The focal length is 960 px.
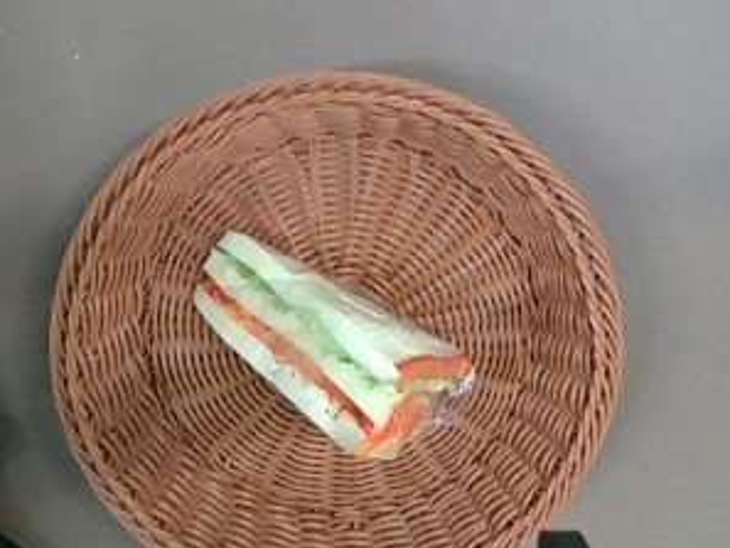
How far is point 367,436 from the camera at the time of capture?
443mm

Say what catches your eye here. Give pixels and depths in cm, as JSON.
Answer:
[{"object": "sandwich", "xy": [330, 342], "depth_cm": 45.7}]

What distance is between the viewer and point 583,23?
50.4 centimetres

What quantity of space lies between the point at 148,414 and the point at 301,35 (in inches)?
8.70

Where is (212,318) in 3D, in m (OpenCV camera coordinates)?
(-0.079, 0.022, 0.504)

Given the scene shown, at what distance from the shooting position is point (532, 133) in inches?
20.32

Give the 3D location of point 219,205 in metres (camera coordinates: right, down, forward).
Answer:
(-0.077, -0.037, 0.511)

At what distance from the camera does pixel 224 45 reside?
1.661 feet

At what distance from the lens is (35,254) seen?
1.751 ft

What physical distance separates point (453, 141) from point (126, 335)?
0.665ft

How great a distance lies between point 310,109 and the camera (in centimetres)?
47.2

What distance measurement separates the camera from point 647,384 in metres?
0.553

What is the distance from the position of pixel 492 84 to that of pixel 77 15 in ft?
0.739

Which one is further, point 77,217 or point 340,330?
point 77,217

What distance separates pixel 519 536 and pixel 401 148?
0.214 meters

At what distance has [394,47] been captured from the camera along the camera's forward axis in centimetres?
50.6

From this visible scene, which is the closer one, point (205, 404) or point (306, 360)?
point (306, 360)
